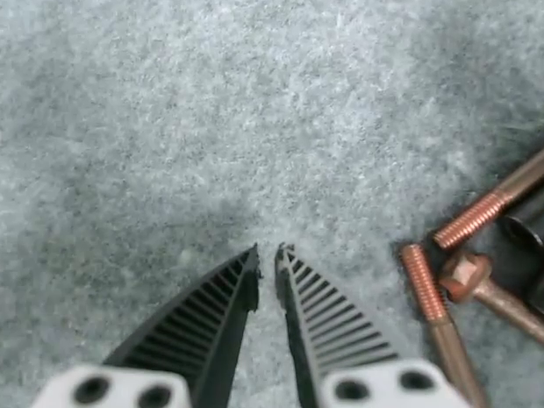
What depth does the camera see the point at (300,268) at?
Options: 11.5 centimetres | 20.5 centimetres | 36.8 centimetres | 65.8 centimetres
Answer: 11.5 centimetres
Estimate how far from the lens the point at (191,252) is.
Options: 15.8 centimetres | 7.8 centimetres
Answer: 15.8 centimetres
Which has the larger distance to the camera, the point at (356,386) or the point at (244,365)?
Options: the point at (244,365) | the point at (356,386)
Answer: the point at (244,365)
